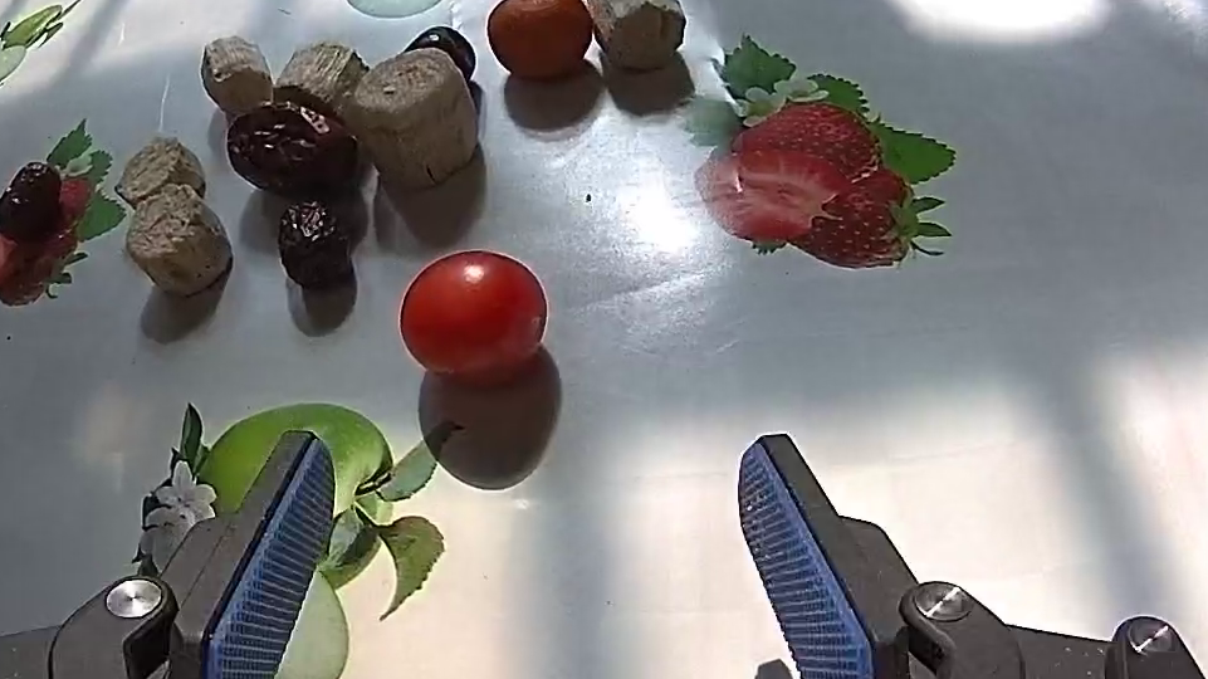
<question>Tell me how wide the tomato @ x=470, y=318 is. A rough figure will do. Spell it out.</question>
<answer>Three centimetres</answer>
